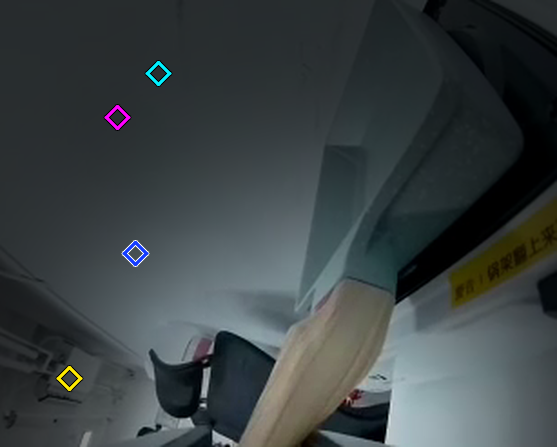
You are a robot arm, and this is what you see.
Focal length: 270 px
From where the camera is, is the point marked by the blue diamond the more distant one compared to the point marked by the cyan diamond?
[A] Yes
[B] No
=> A
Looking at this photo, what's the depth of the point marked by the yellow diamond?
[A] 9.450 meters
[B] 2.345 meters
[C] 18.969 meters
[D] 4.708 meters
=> B
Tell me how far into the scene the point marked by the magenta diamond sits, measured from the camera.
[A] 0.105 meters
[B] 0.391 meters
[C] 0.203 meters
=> B
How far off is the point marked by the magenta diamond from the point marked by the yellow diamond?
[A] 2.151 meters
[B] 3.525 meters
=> B
